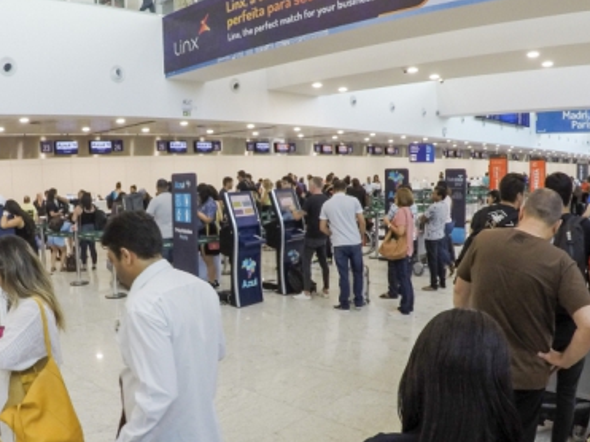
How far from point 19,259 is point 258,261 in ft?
20.4

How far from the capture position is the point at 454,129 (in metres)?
24.6

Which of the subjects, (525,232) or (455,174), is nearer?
(525,232)

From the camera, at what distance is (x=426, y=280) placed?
11.0 metres

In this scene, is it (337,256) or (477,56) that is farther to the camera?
(477,56)

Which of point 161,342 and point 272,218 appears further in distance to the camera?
point 272,218

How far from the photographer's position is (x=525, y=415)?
3299 millimetres

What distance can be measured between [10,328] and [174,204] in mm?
5957

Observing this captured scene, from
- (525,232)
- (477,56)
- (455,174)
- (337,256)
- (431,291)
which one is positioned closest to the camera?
(525,232)

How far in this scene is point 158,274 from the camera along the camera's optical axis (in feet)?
7.35

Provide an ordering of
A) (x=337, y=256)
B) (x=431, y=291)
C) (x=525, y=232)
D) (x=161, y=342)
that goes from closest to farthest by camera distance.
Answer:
(x=161, y=342) < (x=525, y=232) < (x=337, y=256) < (x=431, y=291)

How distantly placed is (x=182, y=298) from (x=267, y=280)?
324 inches

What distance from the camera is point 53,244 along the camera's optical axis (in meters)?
11.7

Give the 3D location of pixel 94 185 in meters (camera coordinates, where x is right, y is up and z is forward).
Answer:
(-6.51, 1.17, 18.23)

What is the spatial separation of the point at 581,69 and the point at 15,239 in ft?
62.2

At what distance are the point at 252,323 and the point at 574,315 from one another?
16.2 feet

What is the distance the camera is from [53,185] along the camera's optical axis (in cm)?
1706

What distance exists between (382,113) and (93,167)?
382 inches

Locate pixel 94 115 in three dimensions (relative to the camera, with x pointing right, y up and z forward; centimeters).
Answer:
(-434, 230, 1220)

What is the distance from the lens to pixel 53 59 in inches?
457

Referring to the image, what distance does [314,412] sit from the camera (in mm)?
4844

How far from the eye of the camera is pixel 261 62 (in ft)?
41.1

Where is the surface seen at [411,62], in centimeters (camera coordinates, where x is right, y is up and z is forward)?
(228, 326, 1304)
